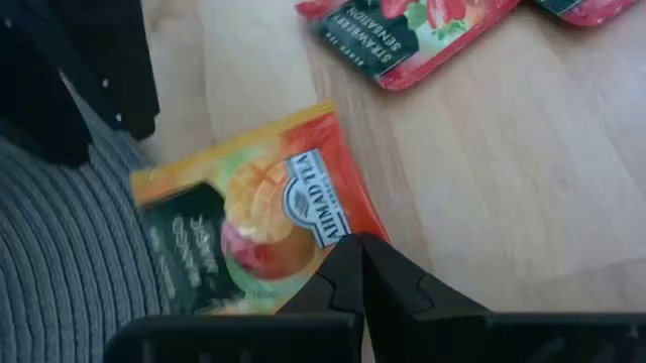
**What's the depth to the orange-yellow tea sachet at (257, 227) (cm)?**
About 10.1 centimetres from the camera.

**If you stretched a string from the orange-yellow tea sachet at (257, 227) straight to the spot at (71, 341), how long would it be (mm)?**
It comes to 68 millimetres.

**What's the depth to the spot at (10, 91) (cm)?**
Around 9.3 centimetres.

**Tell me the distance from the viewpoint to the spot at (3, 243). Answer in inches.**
4.5 inches, roughly.

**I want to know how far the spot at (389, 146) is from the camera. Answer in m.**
Looks like 0.106 metres.

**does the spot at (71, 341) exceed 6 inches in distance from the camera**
Nope.

